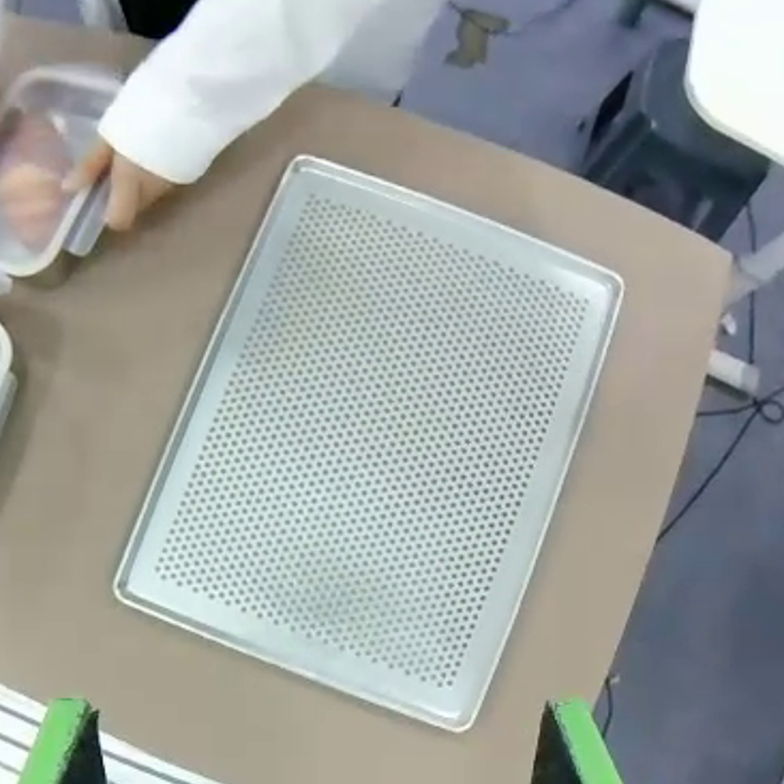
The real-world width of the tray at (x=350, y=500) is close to 31 centimeters.
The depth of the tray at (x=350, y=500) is 62 centimeters.
